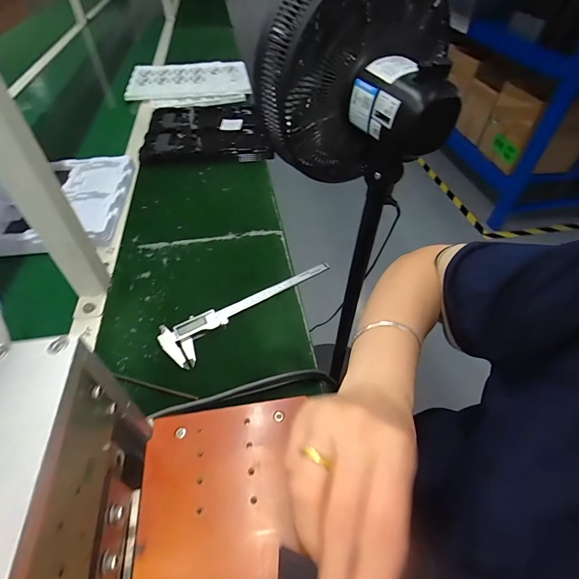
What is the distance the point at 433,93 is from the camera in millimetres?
451

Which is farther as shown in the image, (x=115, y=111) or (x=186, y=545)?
(x=115, y=111)

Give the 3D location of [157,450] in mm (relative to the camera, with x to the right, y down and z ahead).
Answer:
(-109, 132, 280)

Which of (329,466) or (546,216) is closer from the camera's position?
(329,466)

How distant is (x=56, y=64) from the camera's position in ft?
6.073

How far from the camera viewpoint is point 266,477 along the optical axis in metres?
0.268

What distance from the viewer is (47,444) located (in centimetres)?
16.0

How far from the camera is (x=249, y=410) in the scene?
0.992ft

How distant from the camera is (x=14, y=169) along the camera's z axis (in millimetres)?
368

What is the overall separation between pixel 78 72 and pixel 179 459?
92.05 inches

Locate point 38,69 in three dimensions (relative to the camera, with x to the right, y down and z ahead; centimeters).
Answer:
(-144.8, -126.7, 196.9)

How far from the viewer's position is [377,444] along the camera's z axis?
0.555 feet

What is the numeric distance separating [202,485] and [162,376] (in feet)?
0.676

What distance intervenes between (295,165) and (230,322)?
1.043 ft

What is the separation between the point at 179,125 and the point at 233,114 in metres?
0.149

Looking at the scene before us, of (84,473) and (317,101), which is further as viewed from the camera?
(317,101)

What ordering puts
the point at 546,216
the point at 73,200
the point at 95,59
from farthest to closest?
the point at 546,216, the point at 95,59, the point at 73,200

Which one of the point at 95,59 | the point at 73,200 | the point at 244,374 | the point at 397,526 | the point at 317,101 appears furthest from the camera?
the point at 95,59

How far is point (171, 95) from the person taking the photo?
3.395 ft

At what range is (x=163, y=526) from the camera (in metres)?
0.246

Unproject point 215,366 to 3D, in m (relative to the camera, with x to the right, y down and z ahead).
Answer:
(-0.097, 0.101, 0.450)

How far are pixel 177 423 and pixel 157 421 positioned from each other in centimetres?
1.8

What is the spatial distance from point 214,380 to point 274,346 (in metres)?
0.095
